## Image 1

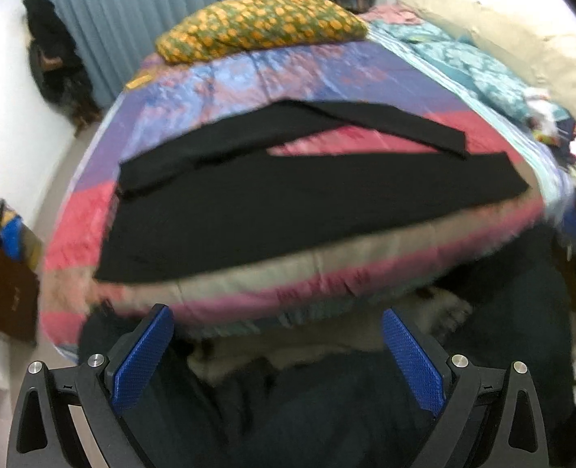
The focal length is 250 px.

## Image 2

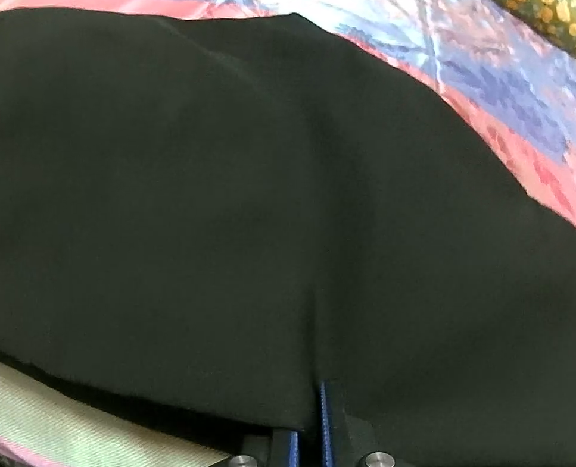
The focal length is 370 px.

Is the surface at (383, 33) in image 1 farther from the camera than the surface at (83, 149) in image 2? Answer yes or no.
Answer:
yes
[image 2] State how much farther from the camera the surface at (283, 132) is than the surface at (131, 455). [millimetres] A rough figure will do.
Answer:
74
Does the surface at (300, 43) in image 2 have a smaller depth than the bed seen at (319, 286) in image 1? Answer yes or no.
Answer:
yes
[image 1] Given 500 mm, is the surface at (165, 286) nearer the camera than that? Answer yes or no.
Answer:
yes
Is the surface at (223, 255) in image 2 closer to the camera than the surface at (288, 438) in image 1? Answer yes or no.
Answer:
yes
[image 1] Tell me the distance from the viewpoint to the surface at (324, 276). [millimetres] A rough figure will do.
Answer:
362
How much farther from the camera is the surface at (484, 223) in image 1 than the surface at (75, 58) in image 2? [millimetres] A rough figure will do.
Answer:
217
